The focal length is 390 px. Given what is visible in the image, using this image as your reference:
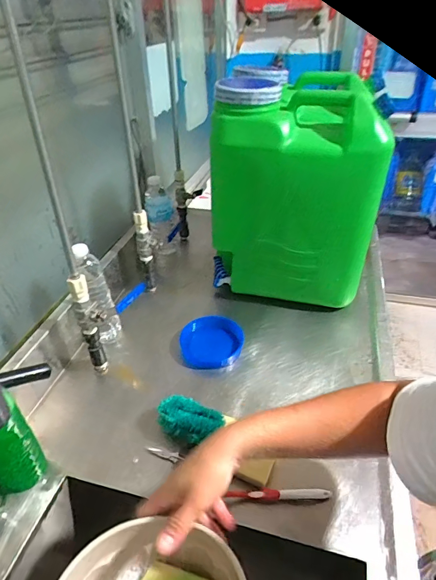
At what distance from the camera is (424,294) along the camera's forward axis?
2.267 m

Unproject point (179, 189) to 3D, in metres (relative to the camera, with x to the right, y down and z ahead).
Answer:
(-0.097, -0.255, 0.982)

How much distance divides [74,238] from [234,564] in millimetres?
702

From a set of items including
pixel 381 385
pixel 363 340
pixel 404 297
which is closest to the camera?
pixel 381 385

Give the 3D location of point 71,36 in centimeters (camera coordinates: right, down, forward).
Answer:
(-36.6, -63.2, 97.0)

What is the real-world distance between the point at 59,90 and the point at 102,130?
0.675ft

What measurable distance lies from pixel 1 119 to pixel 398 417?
0.888 metres

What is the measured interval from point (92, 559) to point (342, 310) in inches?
25.63

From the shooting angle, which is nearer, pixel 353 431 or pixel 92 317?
pixel 353 431

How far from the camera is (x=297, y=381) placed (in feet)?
2.312

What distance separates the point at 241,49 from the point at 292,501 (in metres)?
1.601

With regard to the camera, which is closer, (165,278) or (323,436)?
(323,436)

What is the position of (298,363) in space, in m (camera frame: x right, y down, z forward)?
(0.153, 0.141, 0.742)

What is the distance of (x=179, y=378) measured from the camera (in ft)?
2.323

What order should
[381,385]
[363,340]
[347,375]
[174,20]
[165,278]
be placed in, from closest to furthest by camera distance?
[381,385], [347,375], [363,340], [165,278], [174,20]

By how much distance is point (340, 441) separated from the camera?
430 mm

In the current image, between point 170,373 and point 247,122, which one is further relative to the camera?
point 170,373

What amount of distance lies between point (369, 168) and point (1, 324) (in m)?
0.717

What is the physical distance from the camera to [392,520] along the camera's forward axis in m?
0.515

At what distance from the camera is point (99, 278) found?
27.85 inches

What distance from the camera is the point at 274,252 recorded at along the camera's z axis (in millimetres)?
773

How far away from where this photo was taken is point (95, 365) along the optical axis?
712 mm

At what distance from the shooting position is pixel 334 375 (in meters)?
0.711
